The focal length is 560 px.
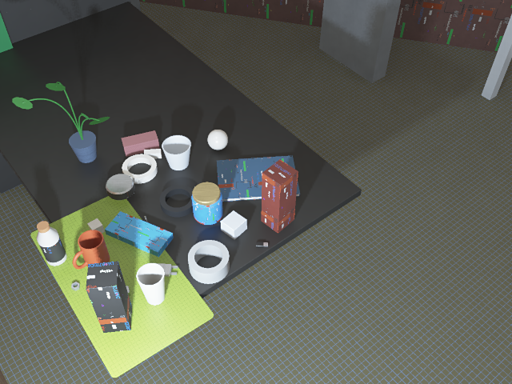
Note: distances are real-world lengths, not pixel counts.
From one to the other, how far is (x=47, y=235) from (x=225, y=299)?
97.8cm

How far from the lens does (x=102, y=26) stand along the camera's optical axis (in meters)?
2.353

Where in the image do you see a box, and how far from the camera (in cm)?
(139, 234), 159.2 cm

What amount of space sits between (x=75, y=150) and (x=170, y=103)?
16.00 inches

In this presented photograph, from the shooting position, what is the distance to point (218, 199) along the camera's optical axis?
1.590 meters

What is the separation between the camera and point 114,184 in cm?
170.5

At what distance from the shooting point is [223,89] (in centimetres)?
207.5

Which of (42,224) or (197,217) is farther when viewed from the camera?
(197,217)

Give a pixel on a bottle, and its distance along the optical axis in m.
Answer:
(50,244), 1.481 m

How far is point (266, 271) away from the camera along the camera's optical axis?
7.820 feet

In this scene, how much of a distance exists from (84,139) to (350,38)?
76.01 inches

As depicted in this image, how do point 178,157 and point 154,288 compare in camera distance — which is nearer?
point 154,288

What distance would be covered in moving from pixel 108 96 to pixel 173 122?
0.942ft

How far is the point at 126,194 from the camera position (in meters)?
1.695

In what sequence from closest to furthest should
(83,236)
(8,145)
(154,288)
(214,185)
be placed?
(154,288) < (83,236) < (214,185) < (8,145)

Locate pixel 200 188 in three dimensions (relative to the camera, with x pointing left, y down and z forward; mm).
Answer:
(158, -10, 1607)

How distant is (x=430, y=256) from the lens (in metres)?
2.439

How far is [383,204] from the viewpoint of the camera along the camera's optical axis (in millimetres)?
2638

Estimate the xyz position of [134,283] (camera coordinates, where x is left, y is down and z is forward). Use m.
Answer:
(0.324, 0.245, 1.511)
